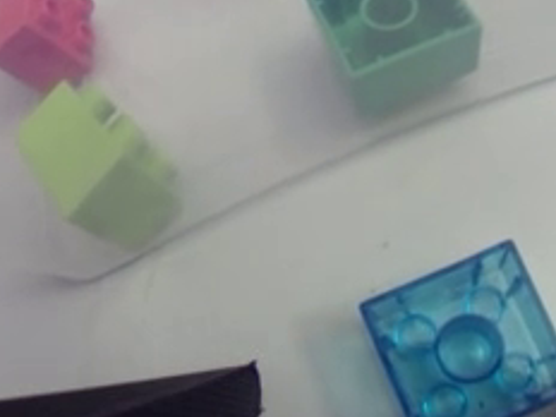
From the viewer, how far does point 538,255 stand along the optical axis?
0.366ft

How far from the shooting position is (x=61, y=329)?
5.61 inches

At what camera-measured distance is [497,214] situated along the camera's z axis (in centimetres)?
11.7

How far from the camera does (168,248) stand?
13.9 centimetres

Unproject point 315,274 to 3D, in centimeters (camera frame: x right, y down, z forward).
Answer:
(0.8, 1.5, 12.6)

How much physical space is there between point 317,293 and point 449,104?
5.4cm

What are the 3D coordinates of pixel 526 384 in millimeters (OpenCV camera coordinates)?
(43, 32, 86)

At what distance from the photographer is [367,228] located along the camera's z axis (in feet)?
0.412

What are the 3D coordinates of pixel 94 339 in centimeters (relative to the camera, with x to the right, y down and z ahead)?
(-5.1, 3.3, 13.8)

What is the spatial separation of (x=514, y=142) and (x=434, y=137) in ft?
0.064

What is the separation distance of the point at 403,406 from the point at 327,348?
3.2 centimetres

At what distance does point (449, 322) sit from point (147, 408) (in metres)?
0.054

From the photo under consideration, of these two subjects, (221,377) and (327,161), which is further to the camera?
(327,161)

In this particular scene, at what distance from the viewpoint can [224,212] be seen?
0.447 feet

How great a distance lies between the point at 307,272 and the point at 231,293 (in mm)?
20

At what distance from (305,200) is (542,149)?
0.059 meters

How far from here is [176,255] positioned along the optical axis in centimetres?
13.8

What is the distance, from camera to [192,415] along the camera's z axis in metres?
0.083

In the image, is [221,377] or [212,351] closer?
[221,377]

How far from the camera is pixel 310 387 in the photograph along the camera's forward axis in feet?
0.386

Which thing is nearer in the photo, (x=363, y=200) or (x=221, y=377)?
(x=221, y=377)
